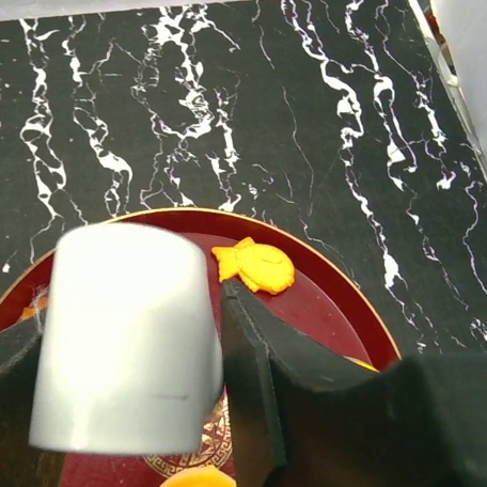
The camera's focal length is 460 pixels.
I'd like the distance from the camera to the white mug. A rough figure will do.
9 cm
